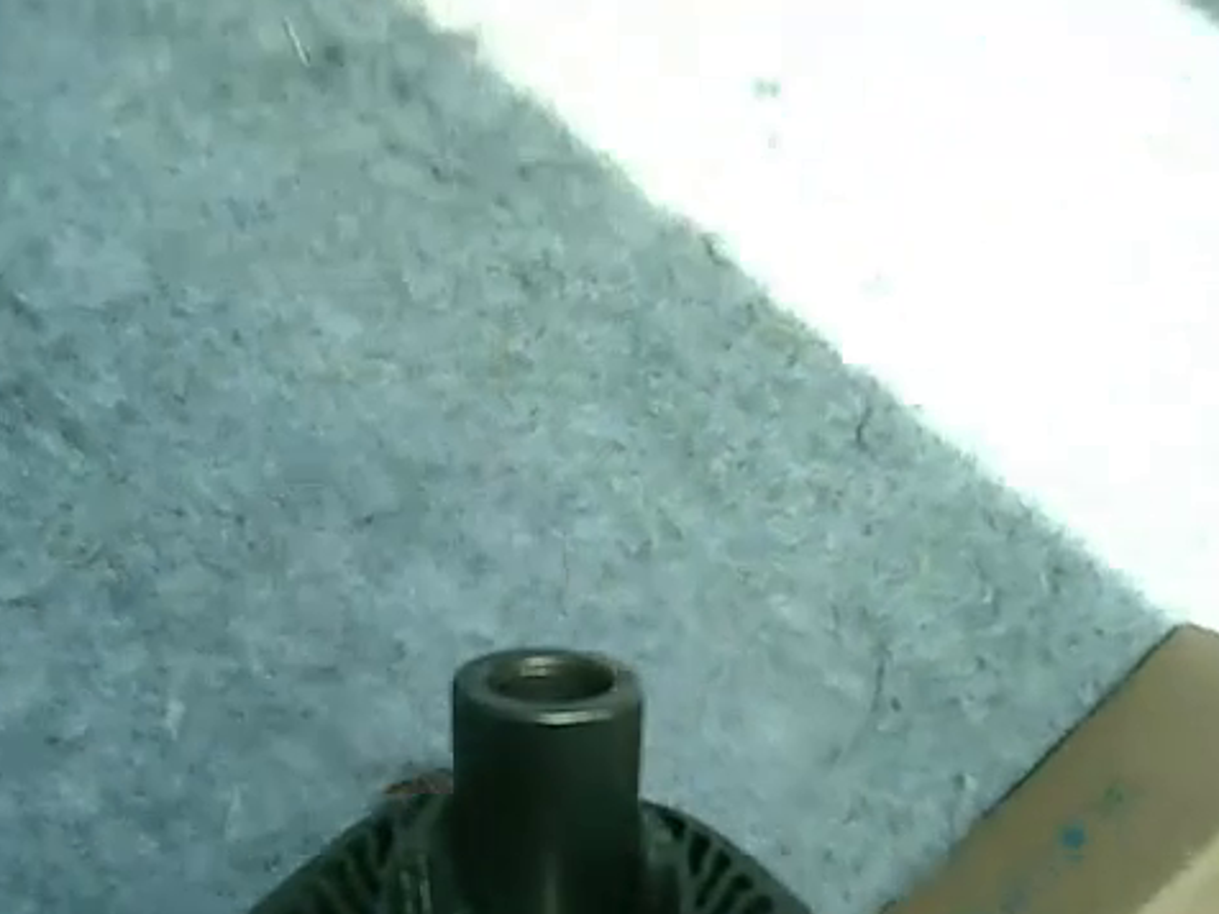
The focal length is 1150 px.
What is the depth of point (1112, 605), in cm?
21.7
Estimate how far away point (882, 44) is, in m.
0.200
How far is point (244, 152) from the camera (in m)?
0.196
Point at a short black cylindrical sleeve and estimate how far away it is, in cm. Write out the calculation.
Position in the image: (546, 866)
Edges: (452, 847), (644, 847)
Apparent span = 644 − 452 = 192 px
Actual span ≈ 1.8 cm
Distance = focal length × actual span / apparent span = 1150 × 1.8 / 192 = 10.8 cm
